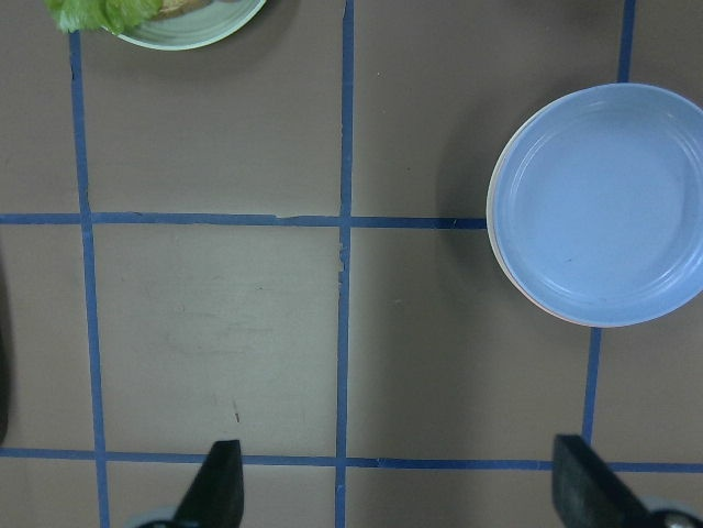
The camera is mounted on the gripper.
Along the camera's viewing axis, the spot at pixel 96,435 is five hundred eleven millimetres out.
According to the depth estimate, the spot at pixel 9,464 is five hundred eighteen millimetres from the camera.
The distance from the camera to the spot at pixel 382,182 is four hundred sixty-six millimetres.
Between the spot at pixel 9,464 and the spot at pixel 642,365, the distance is six hundred forty millimetres.
